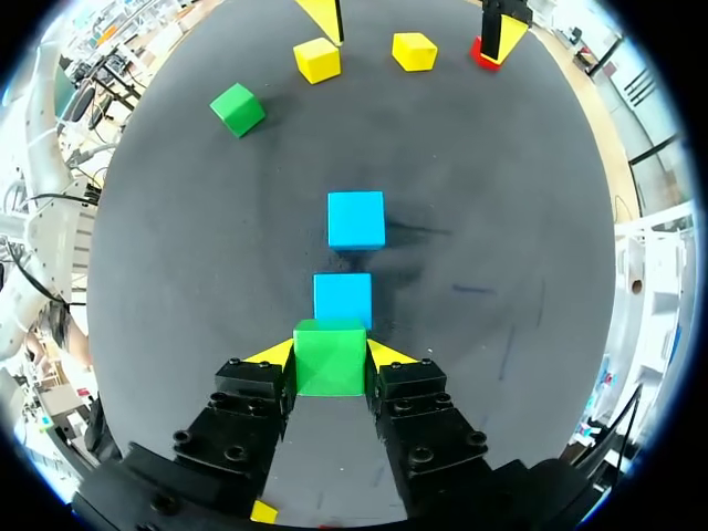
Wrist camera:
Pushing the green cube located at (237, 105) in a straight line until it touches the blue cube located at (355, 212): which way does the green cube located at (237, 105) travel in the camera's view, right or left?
right
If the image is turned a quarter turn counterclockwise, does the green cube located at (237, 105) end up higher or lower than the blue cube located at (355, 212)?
lower
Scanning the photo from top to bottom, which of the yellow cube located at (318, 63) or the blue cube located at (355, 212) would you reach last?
the blue cube
